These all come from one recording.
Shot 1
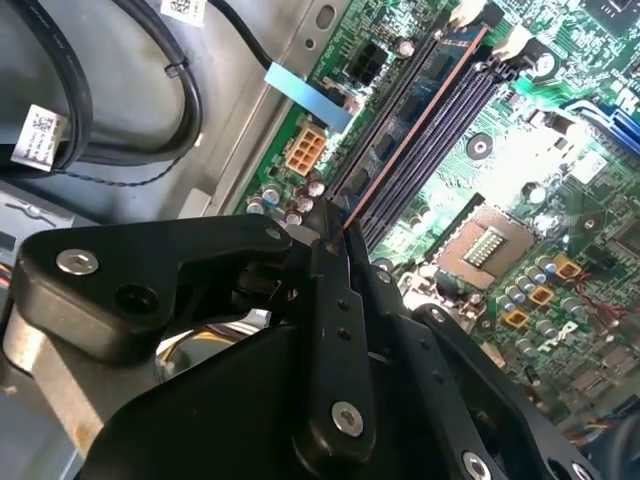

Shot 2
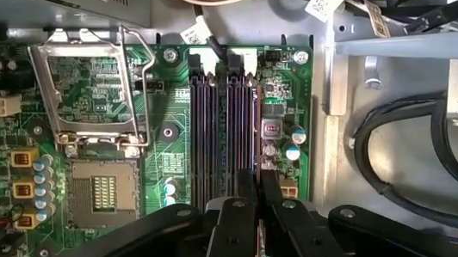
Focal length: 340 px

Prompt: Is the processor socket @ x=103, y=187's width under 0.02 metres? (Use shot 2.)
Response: No

